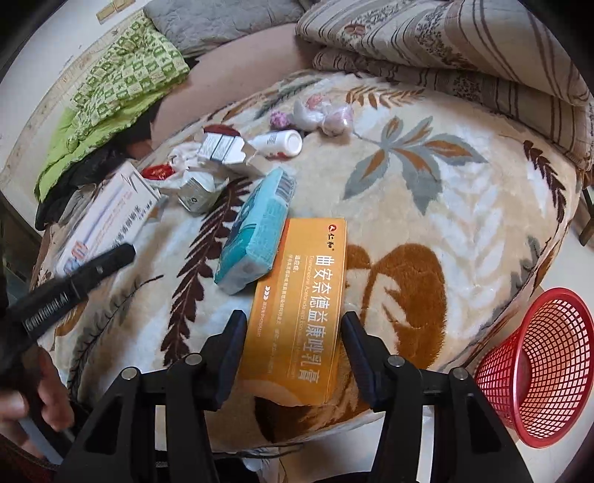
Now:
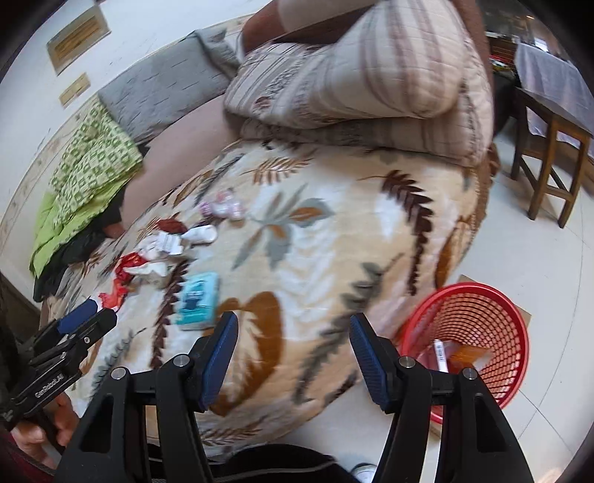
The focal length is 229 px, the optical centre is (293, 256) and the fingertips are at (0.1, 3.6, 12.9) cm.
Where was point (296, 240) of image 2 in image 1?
[448, 179]
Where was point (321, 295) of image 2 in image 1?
[494, 269]
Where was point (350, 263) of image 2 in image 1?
[518, 232]
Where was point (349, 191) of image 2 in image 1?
[492, 142]
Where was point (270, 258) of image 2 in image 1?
[413, 193]
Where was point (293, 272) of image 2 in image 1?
[456, 223]
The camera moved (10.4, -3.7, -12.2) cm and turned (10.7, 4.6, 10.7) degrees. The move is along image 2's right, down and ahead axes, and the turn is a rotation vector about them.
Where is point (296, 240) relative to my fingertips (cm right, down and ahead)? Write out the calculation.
Match in image 1: (448, 179)
Lens distortion: too large to triangulate
Estimated depth ≈ 29.7 cm
Right of the camera = (x - centre x) · depth / focal length = (296 - 293) · 29.7 / 229 = 0.4 cm
Down from the camera = (y - centre y) · depth / focal length = (240 - 256) · 29.7 / 229 = -2.1 cm
Offset = (right, down, depth) - fingertips = (0.4, -2.1, 29.7) - (0.1, 3.6, 12.9) = (0.3, -5.7, 16.8) cm
If I closed now, would that point be between the fingertips? no
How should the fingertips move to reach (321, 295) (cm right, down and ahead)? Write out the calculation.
Match in image 1: (494, 269)
Lens distortion: too large to triangulate
Estimated depth ≈ 24.8 cm
Right of the camera = (x - centre x) · depth / focal length = (321 - 293) · 24.8 / 229 = 3.0 cm
Down from the camera = (y - centre y) · depth / focal length = (295 - 256) · 24.8 / 229 = 4.2 cm
Offset = (right, down, depth) - fingertips = (3.0, 4.2, 24.8) - (0.1, 3.6, 12.9) = (2.9, 0.6, 11.9) cm
If I closed now, would that point be between the fingertips? no
